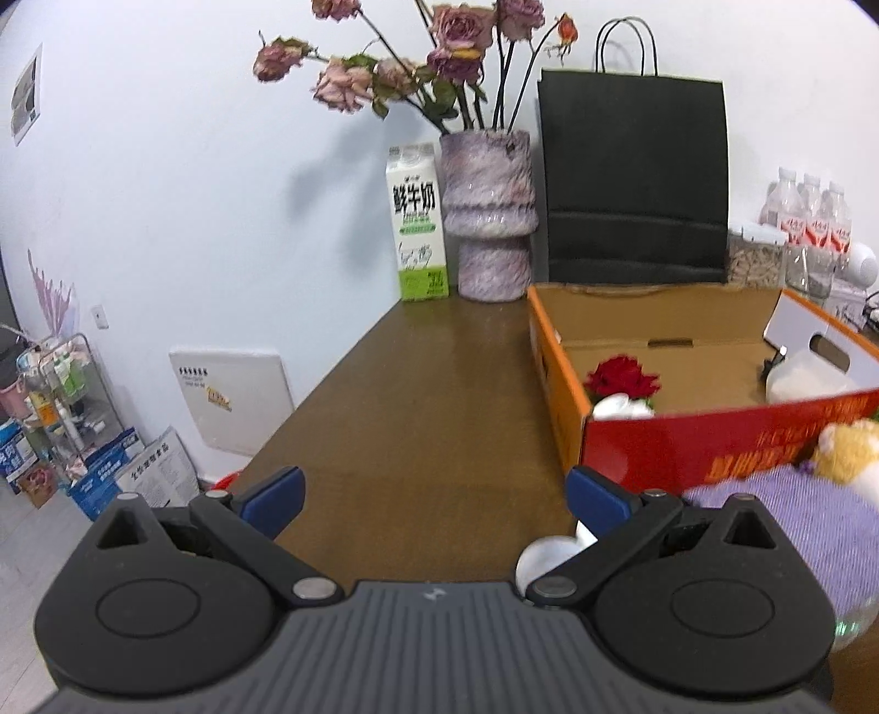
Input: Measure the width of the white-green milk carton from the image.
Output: Around 7.0 centimetres.
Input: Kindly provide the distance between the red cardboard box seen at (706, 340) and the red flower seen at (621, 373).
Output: Around 18.7 centimetres.
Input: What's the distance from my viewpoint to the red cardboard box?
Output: Around 39.4 centimetres.
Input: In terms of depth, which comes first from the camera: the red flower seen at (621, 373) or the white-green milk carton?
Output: The red flower.
